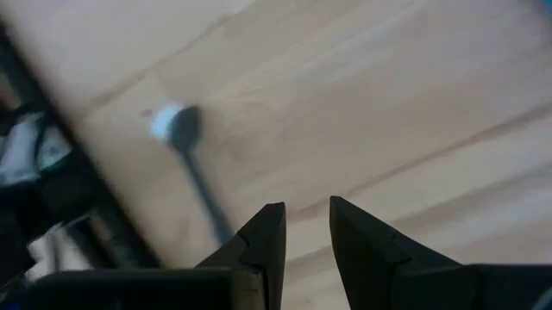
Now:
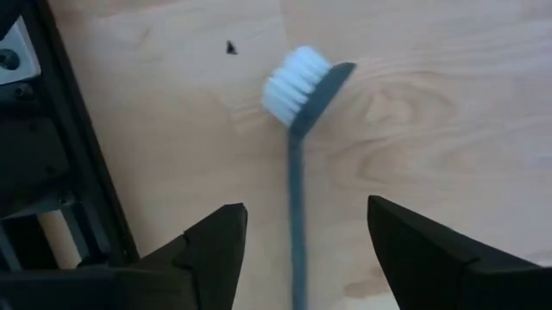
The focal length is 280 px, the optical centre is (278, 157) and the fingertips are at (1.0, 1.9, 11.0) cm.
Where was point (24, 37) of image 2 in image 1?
[58, 138]
